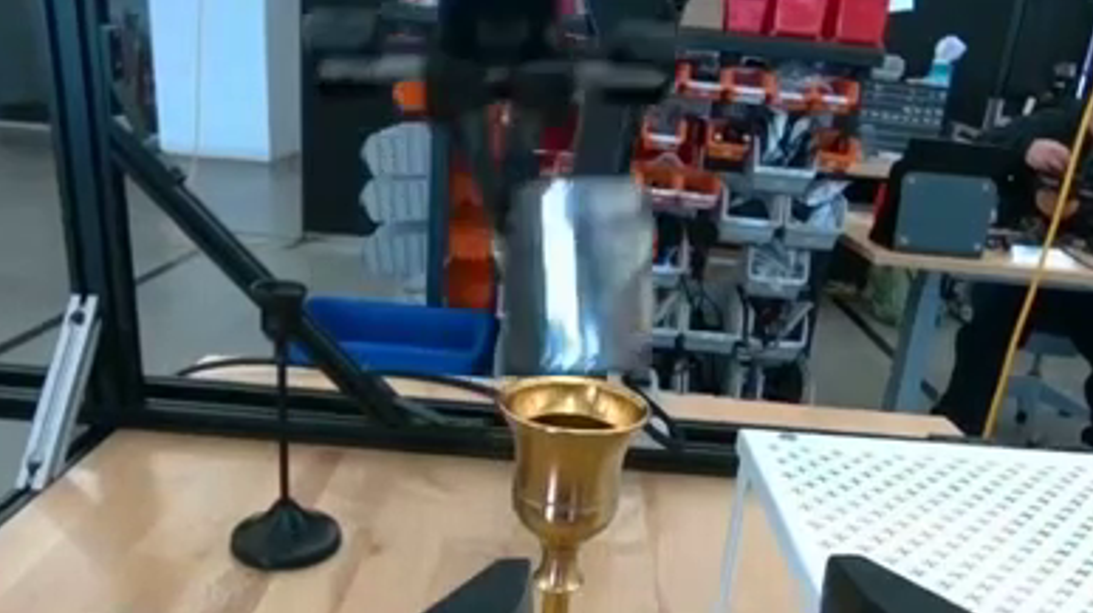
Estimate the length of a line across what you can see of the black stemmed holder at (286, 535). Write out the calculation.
Real size: about 17.4 cm
Opposite edges: (285, 281), (285, 569)
Size in pixels = 569 - 281 = 288 px
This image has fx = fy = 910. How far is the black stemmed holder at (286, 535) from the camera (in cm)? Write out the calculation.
Depth = focal length * real size / size in pixels = 910 * 17.4 / 288 = 55.0 cm
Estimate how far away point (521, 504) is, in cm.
20.0
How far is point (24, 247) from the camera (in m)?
3.92
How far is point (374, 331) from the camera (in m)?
2.55
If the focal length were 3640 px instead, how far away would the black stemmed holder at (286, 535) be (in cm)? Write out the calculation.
Depth = focal length * real size / size in pixels = 3640 * 17.4 / 288 = 219.9 cm
